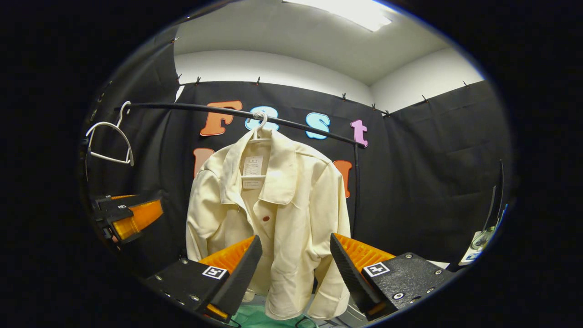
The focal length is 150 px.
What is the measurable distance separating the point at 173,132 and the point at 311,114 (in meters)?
1.073

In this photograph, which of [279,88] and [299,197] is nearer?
[299,197]

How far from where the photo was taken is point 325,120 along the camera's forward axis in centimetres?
106.9

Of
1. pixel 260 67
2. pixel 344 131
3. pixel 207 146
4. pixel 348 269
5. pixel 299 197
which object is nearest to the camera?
pixel 348 269

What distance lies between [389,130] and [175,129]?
1.950 meters

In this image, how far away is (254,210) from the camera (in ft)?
1.016

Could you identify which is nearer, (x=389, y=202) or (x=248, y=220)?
(x=248, y=220)

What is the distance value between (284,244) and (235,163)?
230 mm

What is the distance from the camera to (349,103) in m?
1.163

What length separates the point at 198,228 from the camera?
0.283 metres

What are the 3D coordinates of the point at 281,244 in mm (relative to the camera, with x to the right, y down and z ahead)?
(-24, 184, 266)

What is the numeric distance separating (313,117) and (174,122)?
1.089m

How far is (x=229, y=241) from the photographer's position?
0.297 meters

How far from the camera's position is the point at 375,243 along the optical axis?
1026 mm

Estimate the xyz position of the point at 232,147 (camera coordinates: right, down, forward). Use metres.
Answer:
(-0.157, -0.058, 0.352)

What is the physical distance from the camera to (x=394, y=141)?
1189mm

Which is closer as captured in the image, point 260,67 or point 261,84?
point 261,84

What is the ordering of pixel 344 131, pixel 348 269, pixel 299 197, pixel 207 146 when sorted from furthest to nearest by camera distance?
pixel 344 131 > pixel 207 146 > pixel 299 197 > pixel 348 269

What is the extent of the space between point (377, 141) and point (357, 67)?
5.168ft

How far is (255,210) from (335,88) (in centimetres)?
209.5

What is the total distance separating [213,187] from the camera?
0.319 metres

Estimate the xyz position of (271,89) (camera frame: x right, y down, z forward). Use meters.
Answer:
(-0.172, -0.731, 1.030)

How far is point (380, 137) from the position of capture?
1.197 m
